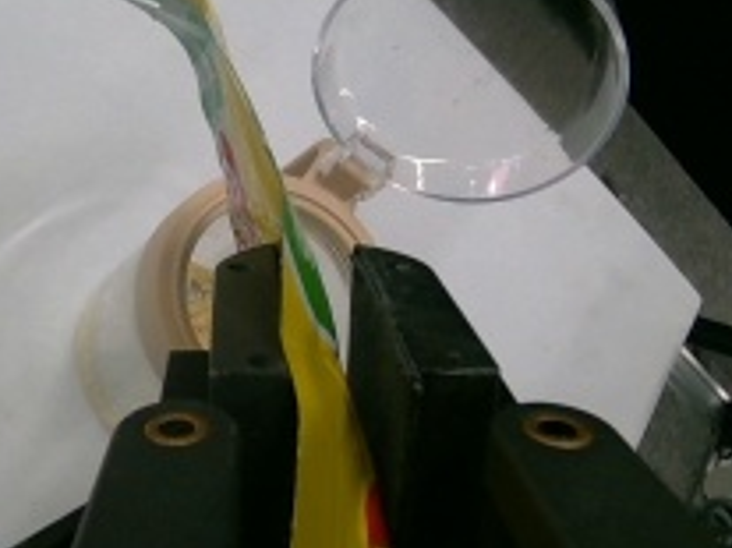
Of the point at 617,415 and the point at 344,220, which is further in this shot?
the point at 617,415

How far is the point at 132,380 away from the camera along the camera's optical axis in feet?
0.917

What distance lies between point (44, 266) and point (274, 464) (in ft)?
0.743

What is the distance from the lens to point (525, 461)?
0.241 feet

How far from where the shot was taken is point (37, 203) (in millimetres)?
283

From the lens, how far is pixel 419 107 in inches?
8.86

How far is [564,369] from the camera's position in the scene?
414 millimetres

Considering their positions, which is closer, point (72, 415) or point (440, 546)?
point (440, 546)

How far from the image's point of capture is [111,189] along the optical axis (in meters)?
0.301

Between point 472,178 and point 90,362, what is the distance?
15.3 cm

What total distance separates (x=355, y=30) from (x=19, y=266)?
155 mm

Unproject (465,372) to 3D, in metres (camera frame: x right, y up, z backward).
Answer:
(0.010, -0.010, -0.081)

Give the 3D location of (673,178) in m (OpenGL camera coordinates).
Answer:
(0.563, 0.177, -1.549)

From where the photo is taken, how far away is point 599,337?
1.425 ft

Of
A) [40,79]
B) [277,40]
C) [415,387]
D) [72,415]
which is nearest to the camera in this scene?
[415,387]

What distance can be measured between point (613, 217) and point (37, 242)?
1.059 feet

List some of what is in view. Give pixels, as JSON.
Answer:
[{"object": "jar", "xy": [199, 277]}]

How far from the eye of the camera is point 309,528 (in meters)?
0.083
